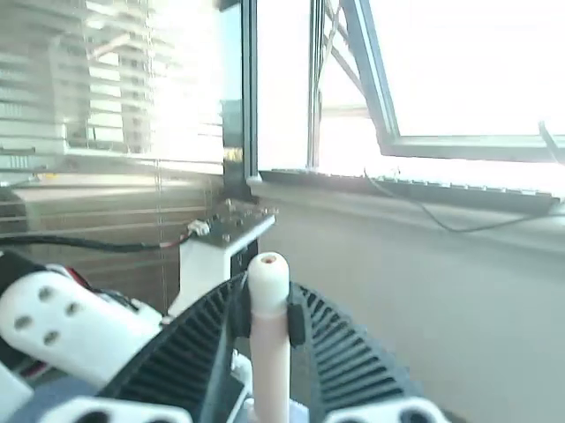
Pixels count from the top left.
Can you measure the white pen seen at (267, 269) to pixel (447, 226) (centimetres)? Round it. 38 centimeters
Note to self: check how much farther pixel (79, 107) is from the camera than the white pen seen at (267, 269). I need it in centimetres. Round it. 48 centimeters
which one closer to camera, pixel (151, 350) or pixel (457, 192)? pixel (151, 350)
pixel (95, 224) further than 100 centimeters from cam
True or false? false
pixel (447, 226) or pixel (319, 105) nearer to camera pixel (447, 226)
